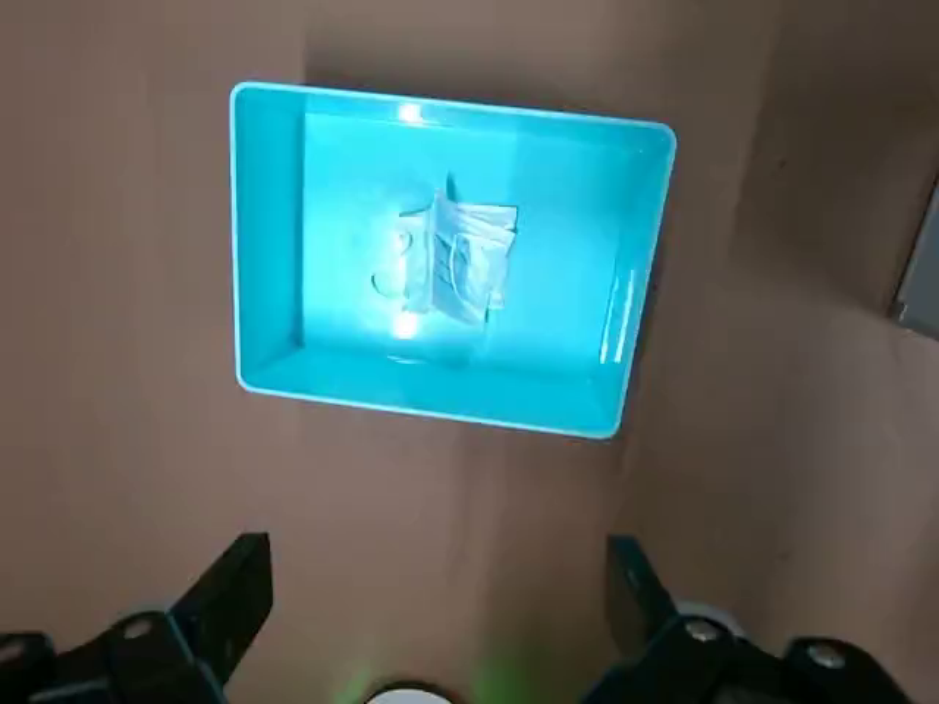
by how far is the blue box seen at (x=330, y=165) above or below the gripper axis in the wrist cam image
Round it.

up by 0.18 m

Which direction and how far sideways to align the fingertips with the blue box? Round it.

left by 0.12 m

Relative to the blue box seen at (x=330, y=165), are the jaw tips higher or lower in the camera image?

lower

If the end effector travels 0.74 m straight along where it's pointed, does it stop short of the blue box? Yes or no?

no

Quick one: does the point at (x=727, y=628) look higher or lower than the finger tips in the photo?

lower

